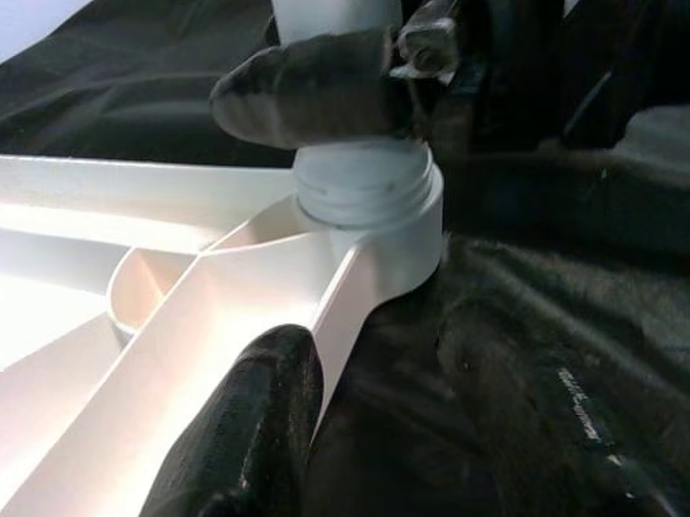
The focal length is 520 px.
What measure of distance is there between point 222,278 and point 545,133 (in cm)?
11.3

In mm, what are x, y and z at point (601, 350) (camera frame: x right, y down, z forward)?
(87, 31, 177)

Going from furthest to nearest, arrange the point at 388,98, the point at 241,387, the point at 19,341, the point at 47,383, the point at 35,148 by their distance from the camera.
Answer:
1. the point at 35,148
2. the point at 19,341
3. the point at 47,383
4. the point at 388,98
5. the point at 241,387

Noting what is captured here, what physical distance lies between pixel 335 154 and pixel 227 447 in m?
0.115

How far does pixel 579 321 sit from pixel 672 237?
56 millimetres

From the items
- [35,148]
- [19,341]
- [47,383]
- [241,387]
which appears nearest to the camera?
[241,387]

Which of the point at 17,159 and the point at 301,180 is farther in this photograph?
the point at 17,159

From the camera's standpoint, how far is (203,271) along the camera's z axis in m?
0.177

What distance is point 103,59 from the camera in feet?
1.463

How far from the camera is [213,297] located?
18.1cm

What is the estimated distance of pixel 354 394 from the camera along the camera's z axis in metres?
0.179

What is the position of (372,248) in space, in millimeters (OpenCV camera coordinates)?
(9, -3, 178)

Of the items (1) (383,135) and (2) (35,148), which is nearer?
(1) (383,135)

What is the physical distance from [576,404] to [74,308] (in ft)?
0.757

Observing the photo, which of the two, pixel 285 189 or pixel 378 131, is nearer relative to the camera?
pixel 378 131

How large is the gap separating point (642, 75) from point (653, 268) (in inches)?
4.25

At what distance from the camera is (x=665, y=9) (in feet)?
0.344

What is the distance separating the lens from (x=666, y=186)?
21.8cm

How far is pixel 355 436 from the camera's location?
0.168 metres

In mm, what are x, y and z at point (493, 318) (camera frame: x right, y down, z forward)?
(25, 10, 89)

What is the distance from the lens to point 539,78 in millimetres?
121

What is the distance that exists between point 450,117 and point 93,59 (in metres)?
0.431

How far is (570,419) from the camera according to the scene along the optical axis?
6.3 cm
